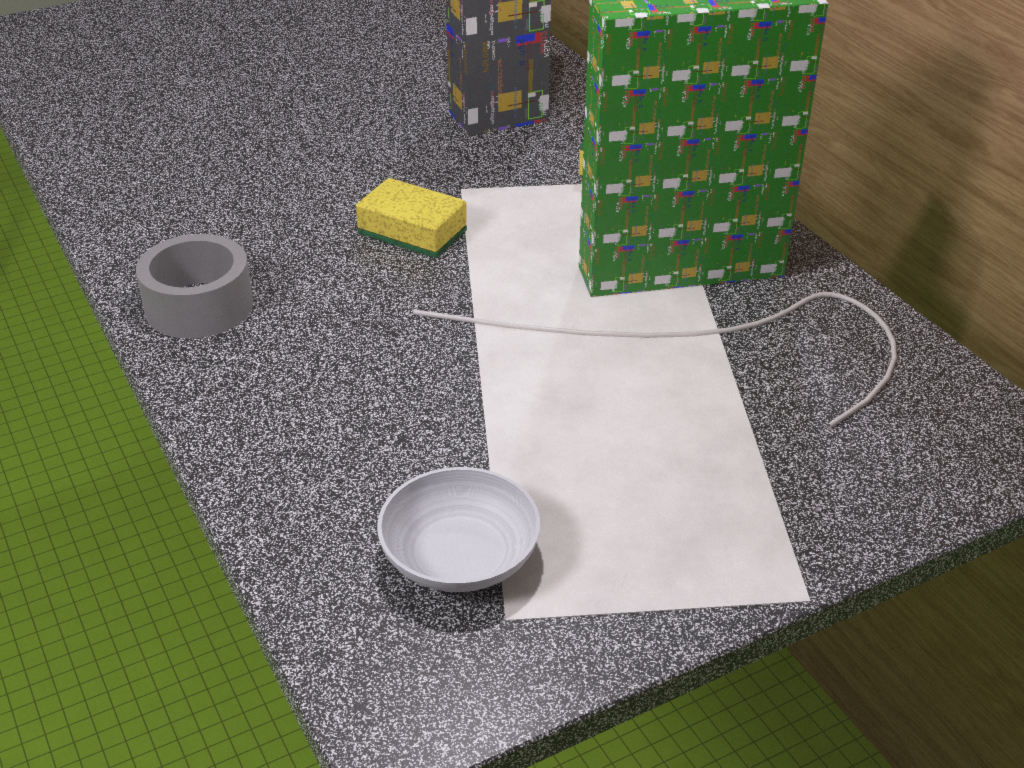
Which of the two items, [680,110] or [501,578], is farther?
[680,110]

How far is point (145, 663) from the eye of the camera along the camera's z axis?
1964 mm

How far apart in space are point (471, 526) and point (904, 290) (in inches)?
28.58

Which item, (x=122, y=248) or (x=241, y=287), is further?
(x=122, y=248)

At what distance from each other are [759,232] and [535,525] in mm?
419

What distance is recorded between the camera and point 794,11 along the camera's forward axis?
1.092 m

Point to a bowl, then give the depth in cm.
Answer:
(458,528), 99.9 cm

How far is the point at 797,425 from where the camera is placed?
110.0cm

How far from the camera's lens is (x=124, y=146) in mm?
1464

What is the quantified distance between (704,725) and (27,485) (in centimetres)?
121.3

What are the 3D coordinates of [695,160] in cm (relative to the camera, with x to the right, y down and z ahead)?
(16.3, -19.8, 116.6)

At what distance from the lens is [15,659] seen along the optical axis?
1.969 meters

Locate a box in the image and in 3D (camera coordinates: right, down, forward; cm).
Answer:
(694, 139), at (16.0, -21.4, 115.2)

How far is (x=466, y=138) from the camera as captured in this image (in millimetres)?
1480

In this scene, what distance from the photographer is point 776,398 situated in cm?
112.8

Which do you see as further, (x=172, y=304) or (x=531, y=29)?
(x=531, y=29)

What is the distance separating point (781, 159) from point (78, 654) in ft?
4.402

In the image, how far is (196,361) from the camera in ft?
3.822

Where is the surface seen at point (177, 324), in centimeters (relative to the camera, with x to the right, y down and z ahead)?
(-30.1, -5.3, 118.2)
